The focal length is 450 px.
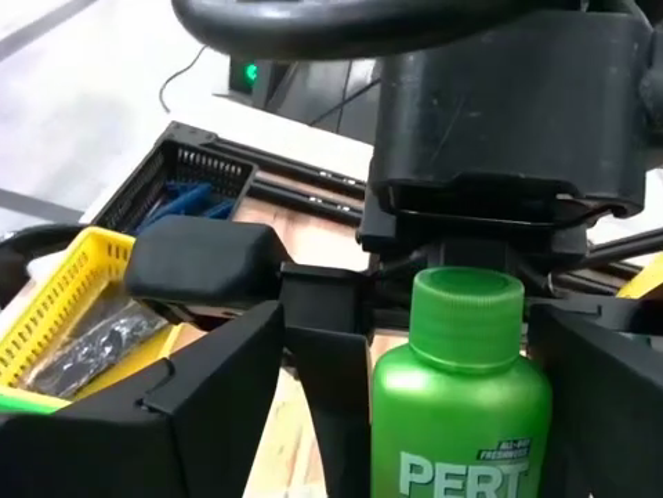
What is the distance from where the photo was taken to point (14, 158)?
1.56 m

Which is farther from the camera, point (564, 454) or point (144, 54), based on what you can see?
point (144, 54)

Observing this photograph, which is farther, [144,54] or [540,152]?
[144,54]

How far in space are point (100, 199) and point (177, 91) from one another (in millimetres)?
1740

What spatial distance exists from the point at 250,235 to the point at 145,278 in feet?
0.10

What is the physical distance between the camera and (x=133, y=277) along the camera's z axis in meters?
0.12

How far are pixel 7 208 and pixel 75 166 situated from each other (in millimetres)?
252

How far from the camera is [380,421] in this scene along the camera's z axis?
90 mm

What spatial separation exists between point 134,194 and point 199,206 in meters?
0.07

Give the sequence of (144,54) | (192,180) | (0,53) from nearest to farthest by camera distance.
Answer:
(192,180) → (0,53) → (144,54)

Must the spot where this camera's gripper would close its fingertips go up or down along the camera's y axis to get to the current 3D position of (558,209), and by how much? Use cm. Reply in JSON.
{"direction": "up", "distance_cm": 2.8}

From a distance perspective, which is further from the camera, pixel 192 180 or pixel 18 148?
pixel 18 148

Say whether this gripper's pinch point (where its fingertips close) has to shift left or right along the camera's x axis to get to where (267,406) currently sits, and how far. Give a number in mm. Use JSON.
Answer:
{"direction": "left", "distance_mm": 33}

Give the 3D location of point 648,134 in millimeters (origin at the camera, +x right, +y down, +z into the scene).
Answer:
(58, -21, 77)

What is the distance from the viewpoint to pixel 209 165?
52.5 centimetres

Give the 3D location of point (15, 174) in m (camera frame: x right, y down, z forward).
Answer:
(-1.012, -0.238, 1.516)

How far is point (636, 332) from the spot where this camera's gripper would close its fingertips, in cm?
7.0

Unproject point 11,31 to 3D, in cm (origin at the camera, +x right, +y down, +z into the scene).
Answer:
(-136.1, -93.1, 202.1)

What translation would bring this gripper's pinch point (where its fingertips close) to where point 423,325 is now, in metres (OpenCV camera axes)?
(-0.001, -0.005, -0.020)

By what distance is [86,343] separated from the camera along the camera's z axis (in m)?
0.37

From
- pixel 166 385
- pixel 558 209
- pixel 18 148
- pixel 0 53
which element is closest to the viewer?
pixel 166 385

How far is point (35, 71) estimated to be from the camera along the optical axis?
188.1cm

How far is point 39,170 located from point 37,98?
16.10 inches

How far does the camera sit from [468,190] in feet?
0.28

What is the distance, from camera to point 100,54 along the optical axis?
6.727 feet

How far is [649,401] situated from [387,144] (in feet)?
0.20

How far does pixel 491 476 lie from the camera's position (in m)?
0.08
